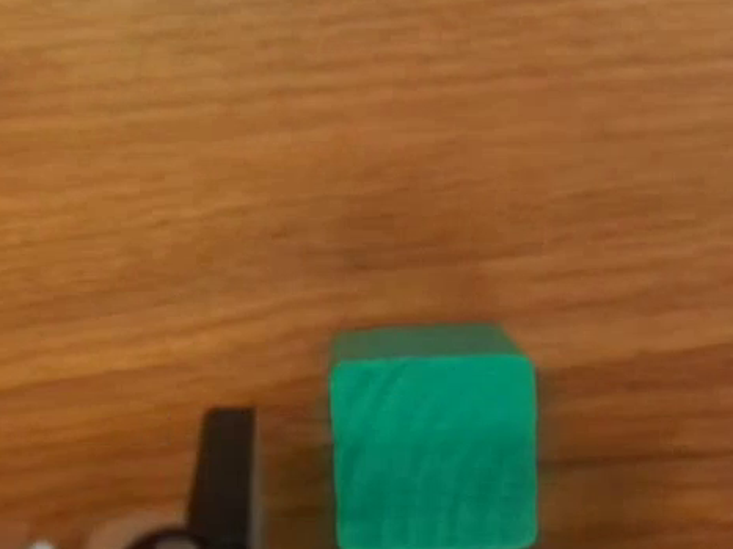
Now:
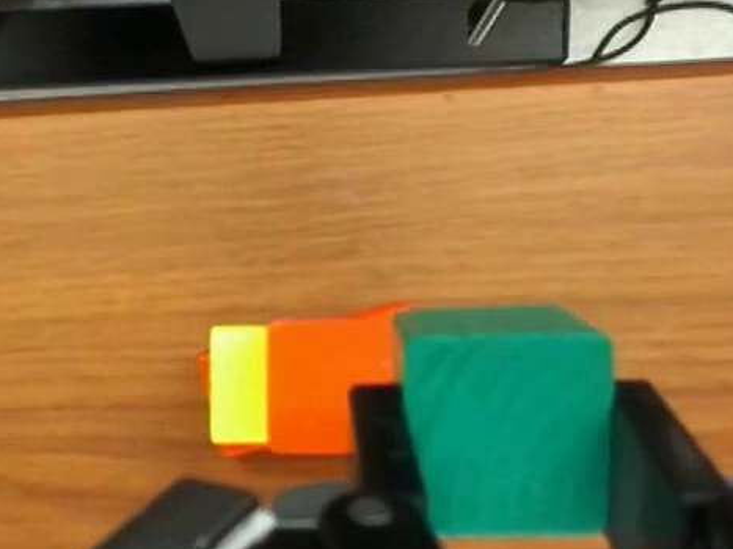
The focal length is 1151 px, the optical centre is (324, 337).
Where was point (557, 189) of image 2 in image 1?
out of view
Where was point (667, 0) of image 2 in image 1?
out of view
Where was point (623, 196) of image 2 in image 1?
out of view
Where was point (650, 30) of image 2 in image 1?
out of view
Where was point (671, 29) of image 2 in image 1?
out of view
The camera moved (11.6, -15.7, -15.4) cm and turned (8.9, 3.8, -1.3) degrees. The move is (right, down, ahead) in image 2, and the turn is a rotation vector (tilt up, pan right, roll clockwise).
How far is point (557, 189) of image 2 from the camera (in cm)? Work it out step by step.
Match in image 1: out of view, so can't triangulate
Depth ≈ 34.9 cm
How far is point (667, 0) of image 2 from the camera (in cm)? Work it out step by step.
Match in image 1: out of view, so can't triangulate
Depth ≈ 113.1 cm
